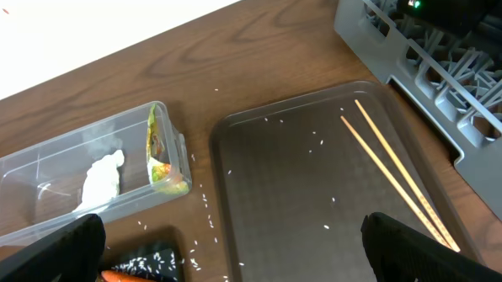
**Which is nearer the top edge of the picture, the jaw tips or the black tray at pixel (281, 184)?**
the black tray at pixel (281, 184)

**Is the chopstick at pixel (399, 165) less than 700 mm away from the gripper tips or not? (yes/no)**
yes

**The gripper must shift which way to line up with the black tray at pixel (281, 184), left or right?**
right

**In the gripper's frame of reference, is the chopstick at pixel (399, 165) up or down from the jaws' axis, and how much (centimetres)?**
14.2 down

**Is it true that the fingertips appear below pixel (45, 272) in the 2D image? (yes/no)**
no

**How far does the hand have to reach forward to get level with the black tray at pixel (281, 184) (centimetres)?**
26.3

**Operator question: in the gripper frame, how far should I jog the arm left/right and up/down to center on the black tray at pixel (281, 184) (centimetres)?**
7.1 right, 18.1 down

